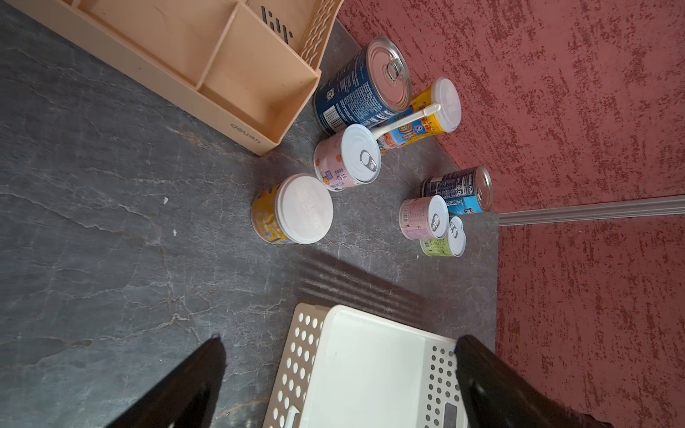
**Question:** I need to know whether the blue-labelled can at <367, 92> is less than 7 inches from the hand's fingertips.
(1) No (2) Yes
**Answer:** 1

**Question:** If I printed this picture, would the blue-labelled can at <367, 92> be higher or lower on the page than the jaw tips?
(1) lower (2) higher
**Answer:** 2

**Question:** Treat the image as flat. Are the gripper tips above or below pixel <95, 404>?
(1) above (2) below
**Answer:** 1

